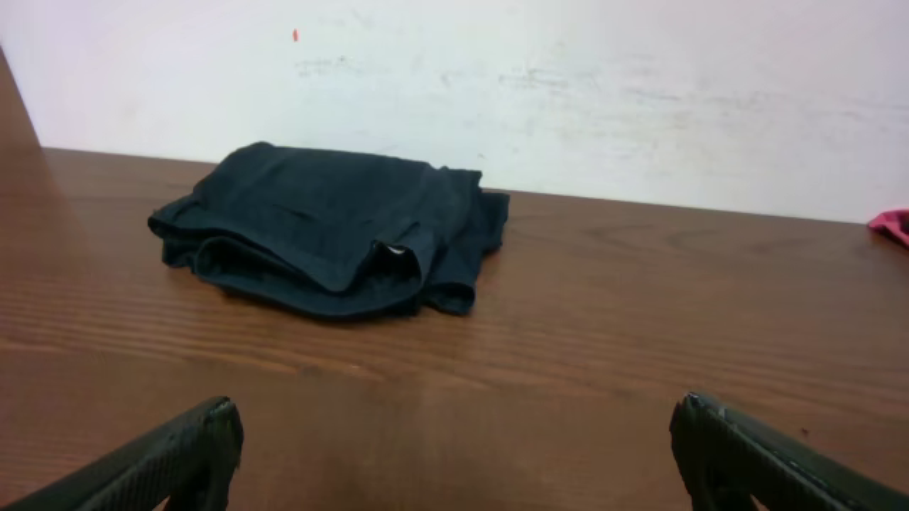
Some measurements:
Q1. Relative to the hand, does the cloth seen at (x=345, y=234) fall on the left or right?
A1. Left.

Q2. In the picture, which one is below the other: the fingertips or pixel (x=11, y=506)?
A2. Pixel (x=11, y=506).

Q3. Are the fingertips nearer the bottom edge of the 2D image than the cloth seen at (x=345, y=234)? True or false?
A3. True.

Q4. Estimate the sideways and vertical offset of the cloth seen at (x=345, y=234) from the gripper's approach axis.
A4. 0.098 m to the left, 0.088 m down.

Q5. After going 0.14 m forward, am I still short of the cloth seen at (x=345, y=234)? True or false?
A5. True.

